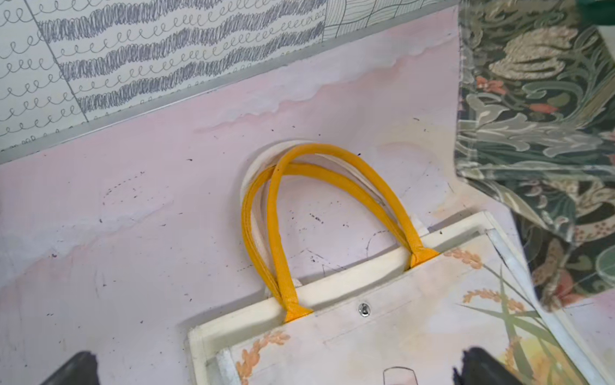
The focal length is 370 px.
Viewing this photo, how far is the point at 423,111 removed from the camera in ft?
1.829

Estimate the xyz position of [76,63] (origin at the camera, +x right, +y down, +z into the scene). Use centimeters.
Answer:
(-29.9, -15.7, 44.3)

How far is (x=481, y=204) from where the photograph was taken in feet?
1.576

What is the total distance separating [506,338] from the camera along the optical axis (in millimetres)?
375

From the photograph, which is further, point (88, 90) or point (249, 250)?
point (88, 90)

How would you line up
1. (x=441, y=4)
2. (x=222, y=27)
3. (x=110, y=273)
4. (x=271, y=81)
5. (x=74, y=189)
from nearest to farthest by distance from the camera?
(x=110, y=273)
(x=74, y=189)
(x=222, y=27)
(x=271, y=81)
(x=441, y=4)

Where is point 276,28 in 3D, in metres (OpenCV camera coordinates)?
(-0.052, -0.249, 0.575)

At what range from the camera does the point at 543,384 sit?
36.2cm

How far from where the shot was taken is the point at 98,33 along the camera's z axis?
0.431 meters

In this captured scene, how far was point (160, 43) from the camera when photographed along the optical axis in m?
0.486

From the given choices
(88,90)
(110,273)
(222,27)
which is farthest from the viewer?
(222,27)

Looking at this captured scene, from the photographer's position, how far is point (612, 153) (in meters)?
0.185

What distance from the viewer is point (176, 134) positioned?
1.628 ft

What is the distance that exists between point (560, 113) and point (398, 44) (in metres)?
0.473

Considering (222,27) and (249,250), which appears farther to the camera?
(222,27)

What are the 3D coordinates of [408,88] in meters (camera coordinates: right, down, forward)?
(0.156, -0.156, 0.582)

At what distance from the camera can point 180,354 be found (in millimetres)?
359

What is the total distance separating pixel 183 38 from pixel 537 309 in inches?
20.40

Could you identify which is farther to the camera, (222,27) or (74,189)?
(222,27)

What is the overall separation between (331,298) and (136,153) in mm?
306

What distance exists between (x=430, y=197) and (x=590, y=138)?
285 mm

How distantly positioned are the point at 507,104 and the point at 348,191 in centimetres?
24.3

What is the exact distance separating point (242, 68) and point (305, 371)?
1.438 ft
